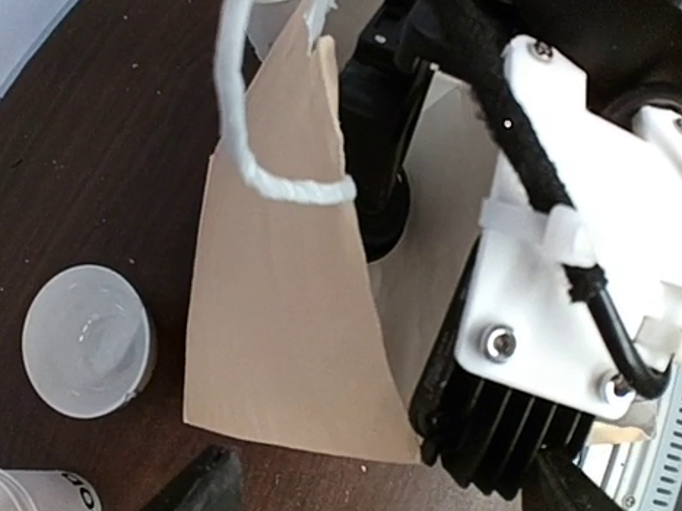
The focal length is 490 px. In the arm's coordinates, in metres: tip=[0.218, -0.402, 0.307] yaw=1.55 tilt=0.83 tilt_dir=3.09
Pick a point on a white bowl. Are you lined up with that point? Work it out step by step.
White bowl: pixel (88, 340)
Spot straight below the gripper: (369, 435)
Gap right in the picture ≈ -0.238 m
Gap up in the picture ≈ 0.059 m
Picture right, in the arm's axes = (cos(yaw), sin(yaw)) = (cos(1.55), sin(1.55)) = (0.021, 1.000)
Picture up, in the arm's axes = (-sin(yaw), cos(yaw)) = (-1.000, 0.021)
Move = gap right × picture right + gap up × picture up = -0.238 × (0.021, 1.000) + 0.059 × (-1.000, 0.021) = (-0.064, -0.237) m
Goal = tip + move = (0.218, -0.402) + (-0.064, -0.237) = (0.154, -0.639) m
Distance to move = √((-0.064)² + (-0.237)²) = 0.245 m
Lined up (within 0.02 m)? 0.245 ≥ 0.02, so no
